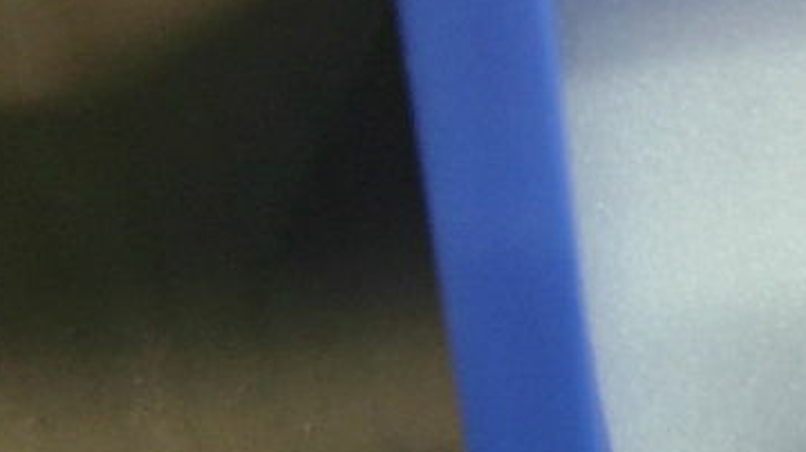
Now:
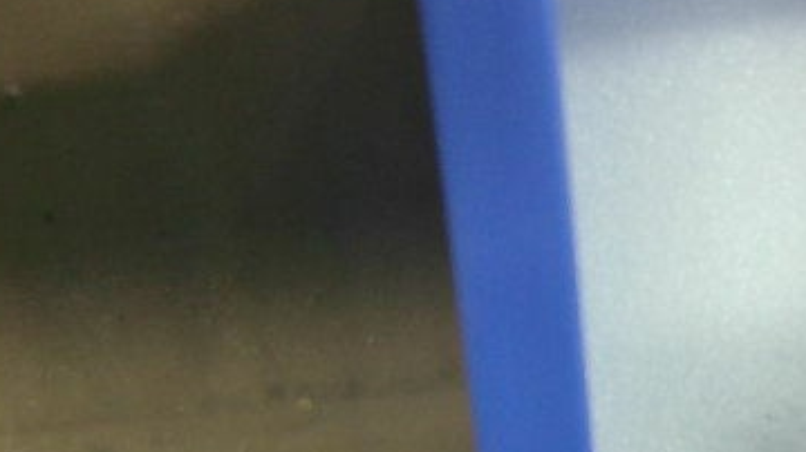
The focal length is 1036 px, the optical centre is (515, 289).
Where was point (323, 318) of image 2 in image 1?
[257, 407]
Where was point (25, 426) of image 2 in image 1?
out of view
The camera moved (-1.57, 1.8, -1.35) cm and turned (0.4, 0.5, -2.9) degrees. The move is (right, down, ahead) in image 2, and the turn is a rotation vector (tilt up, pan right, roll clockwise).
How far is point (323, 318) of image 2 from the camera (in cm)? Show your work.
Match in image 1: (257, 407)
Lens distortion: small
With the camera's turn undone = (257, 407) rotated by (-0.4, -0.5, 2.9) degrees = (241, 401)
Disparity in y = 401 - 318 = 83 px
Pixels from centre = 401 - 289 = 112 px
Depth = (focal length * move down - pixels from centre * move ahead) / disparity = (1036 * 1.8 - 112 * (-1.35)) / 83 = (1864.8 - (-151.2)) / 83 = 2016 / 83 = 24.3 cm
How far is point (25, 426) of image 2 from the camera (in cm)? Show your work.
Match in image 1: out of view, so can't triangulate
Depth ≈ 24.2 cm
